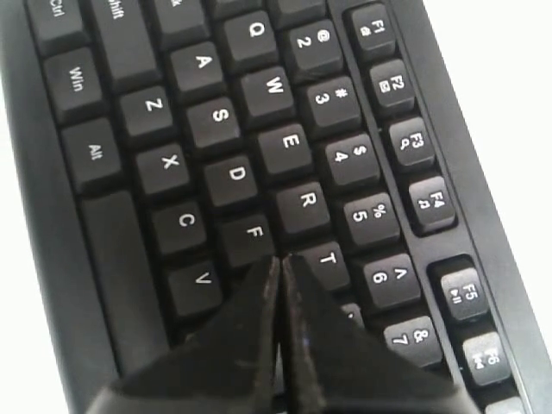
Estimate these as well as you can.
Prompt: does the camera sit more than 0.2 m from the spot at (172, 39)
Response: Nope.

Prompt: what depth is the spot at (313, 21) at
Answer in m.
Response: 0.137 m.

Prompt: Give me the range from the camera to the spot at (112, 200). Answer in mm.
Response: 131 mm.

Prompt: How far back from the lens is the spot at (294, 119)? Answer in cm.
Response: 13.4 cm.

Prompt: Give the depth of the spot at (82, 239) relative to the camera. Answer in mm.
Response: 132 mm.

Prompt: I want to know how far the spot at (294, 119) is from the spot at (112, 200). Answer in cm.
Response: 6.2 cm.

